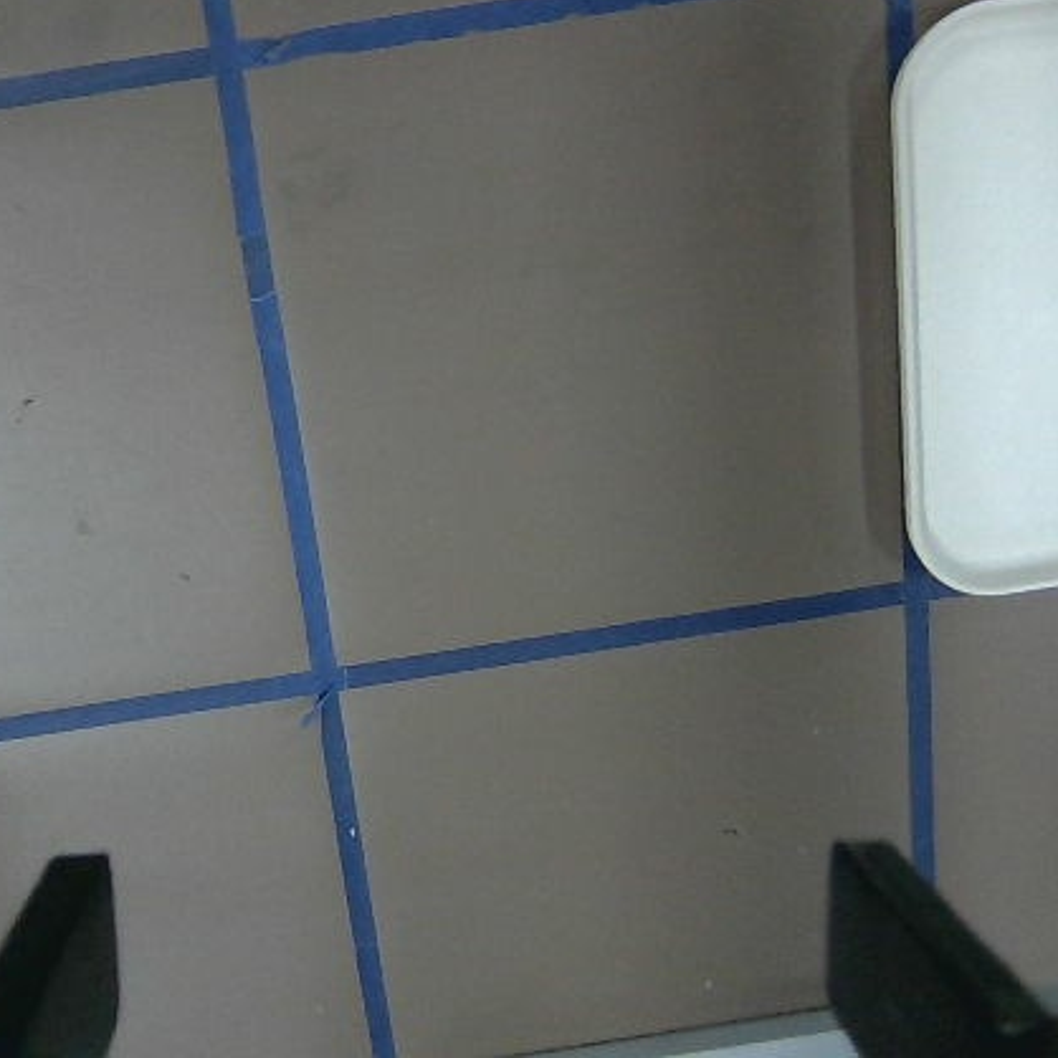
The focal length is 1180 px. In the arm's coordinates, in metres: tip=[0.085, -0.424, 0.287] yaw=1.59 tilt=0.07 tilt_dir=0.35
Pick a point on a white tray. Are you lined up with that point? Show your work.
White tray: at (1039, 102)
Spot straight below the gripper: (391, 463)
Gap right in the image ≈ 0.237 m
Gap up in the image ≈ 0.129 m
Image right, in the arm's axes = (cos(yaw), sin(yaw)) = (cos(1.59), sin(1.59)) = (-0.019, 1.000)
Image up, in the arm's axes = (-sin(yaw), cos(yaw)) = (-1.000, -0.019)
Move = gap right * image right + gap up * image up = 0.237 * (-0.019, 1.000) + 0.129 * (-1.000, -0.019) = (-0.134, 0.235) m
Goal = tip + move = (0.085, -0.424) + (-0.134, 0.235) = (-0.049, -0.189) m
Distance to move = sqrt((-0.134)^2 + 0.235^2) = 0.271 m
Lined up (within 0.02 m)? 0.271 >= 0.02, so no
